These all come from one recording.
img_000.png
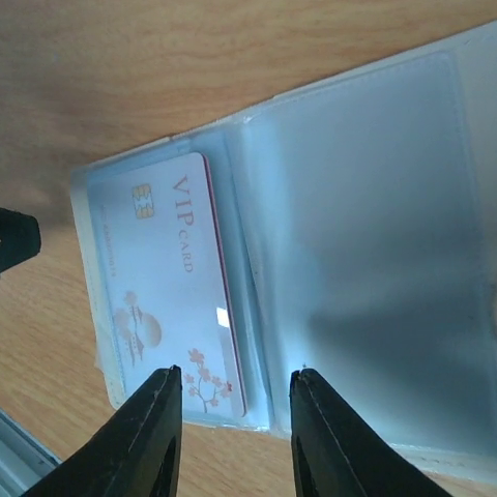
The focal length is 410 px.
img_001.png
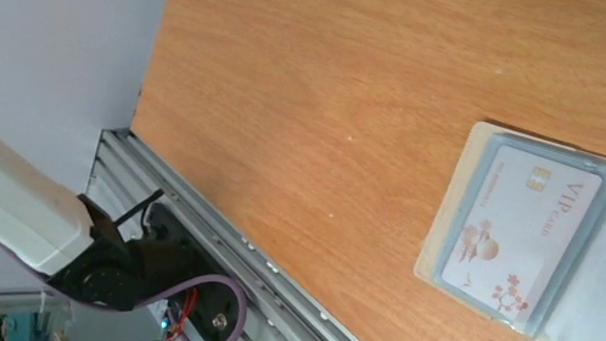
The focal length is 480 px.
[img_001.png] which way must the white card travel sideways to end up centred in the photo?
Left.
